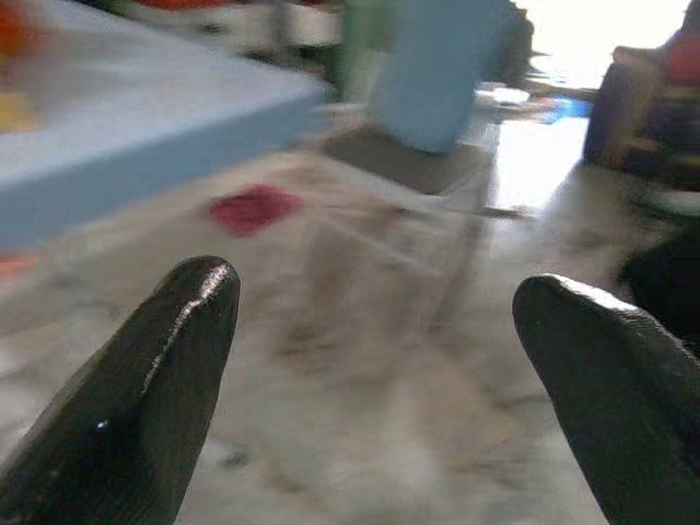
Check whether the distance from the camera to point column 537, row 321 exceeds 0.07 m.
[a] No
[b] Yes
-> [b] Yes
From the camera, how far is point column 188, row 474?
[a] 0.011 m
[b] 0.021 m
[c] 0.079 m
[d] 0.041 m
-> [c] 0.079 m
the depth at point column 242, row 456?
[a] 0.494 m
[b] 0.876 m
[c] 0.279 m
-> [b] 0.876 m
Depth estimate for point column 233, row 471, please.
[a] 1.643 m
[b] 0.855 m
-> [b] 0.855 m
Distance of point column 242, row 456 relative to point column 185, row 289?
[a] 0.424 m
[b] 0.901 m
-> [b] 0.901 m
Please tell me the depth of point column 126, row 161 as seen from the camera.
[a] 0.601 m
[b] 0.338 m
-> [b] 0.338 m
